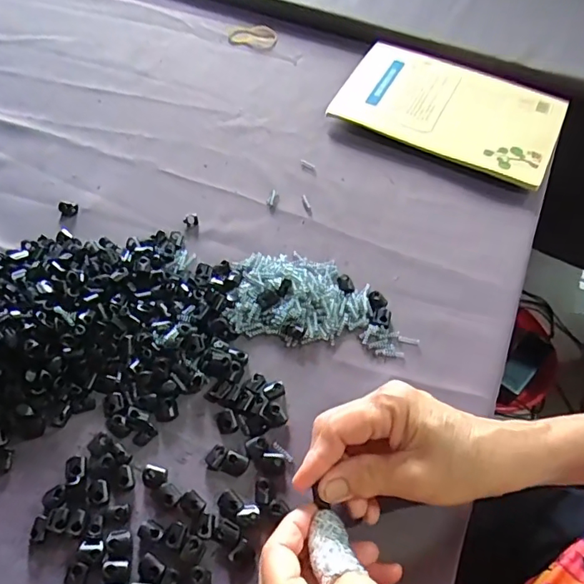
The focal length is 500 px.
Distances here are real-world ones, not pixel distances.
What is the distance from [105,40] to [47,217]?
10.42 inches

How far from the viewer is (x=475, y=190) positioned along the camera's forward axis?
0.468 m

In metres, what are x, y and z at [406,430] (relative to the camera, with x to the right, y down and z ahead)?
(0.062, 0.074, 0.271)

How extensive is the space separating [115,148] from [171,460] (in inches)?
12.08

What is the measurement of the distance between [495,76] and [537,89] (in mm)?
44

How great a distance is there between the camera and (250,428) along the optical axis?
0.335 m

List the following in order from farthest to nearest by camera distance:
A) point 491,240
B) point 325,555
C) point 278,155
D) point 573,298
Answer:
point 573,298 → point 278,155 → point 491,240 → point 325,555

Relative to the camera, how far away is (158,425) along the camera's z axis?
33.3 centimetres

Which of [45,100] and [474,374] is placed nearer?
[474,374]

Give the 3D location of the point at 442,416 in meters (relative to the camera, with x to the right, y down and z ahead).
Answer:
(0.082, 0.068, 0.274)

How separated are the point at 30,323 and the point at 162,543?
16.9 cm

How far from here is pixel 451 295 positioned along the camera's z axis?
406 millimetres

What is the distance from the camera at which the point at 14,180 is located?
0.455 metres

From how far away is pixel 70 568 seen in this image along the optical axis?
0.281 m

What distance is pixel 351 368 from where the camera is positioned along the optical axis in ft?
1.189

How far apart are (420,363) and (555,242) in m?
0.468

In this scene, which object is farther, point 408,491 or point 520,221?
point 520,221

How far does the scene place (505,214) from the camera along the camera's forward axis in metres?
0.452

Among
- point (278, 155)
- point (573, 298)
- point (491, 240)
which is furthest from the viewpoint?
point (573, 298)

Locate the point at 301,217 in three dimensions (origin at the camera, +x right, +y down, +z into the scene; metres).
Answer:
(0.008, -0.065, 0.442)

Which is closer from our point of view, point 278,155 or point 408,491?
point 408,491

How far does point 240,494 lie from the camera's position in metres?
0.310

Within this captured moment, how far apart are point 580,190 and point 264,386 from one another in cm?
51.6
